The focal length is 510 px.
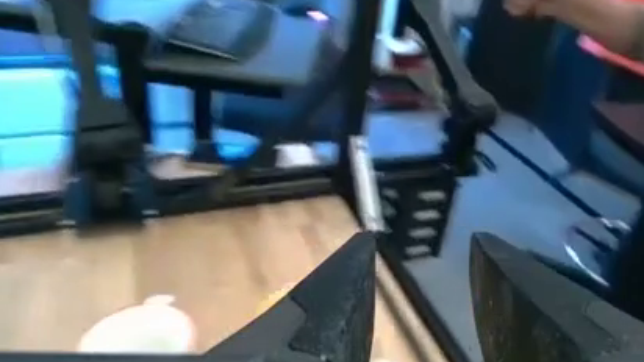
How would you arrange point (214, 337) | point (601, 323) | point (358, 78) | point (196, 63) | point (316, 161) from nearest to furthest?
point (601, 323), point (214, 337), point (358, 78), point (316, 161), point (196, 63)

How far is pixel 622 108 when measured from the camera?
5.893 ft

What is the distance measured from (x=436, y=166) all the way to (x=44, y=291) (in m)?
0.640

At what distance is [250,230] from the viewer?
788 millimetres

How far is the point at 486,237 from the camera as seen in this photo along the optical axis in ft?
0.330

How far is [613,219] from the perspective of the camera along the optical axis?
218.8cm

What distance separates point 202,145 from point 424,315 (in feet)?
1.613

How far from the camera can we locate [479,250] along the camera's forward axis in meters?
0.096

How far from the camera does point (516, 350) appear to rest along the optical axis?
0.078 meters

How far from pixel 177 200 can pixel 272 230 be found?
0.149 m

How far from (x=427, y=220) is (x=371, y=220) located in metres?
0.221

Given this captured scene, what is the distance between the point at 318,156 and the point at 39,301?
17.94 inches

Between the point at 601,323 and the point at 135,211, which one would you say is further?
the point at 135,211

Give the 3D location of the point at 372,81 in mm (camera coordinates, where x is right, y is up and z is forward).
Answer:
(76, 146, 738)

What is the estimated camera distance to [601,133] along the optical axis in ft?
5.654

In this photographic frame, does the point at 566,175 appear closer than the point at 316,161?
No

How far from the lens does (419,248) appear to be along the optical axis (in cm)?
101.2

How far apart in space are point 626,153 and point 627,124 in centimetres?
12.0

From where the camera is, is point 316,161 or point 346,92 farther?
point 316,161

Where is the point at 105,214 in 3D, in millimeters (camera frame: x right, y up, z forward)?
(-299, -46, 739)

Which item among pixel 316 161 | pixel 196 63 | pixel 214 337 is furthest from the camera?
pixel 196 63

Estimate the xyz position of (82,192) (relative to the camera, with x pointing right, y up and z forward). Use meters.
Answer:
(-0.316, -0.015, 0.705)

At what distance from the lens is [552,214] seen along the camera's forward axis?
222.6 centimetres
